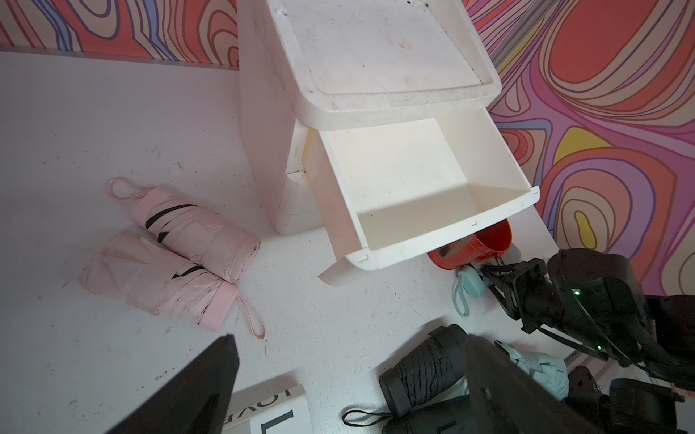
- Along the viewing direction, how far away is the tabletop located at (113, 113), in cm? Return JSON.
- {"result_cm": 37.4}
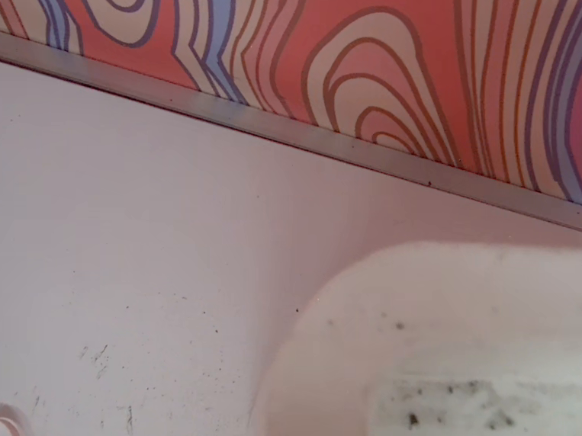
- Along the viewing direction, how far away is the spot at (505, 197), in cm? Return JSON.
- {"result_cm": 42.1}
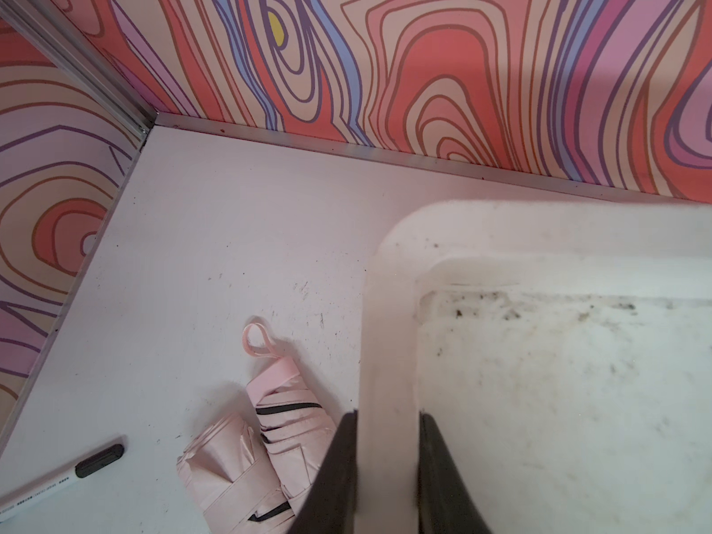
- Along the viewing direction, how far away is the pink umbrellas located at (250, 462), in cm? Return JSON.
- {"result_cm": 29.6}
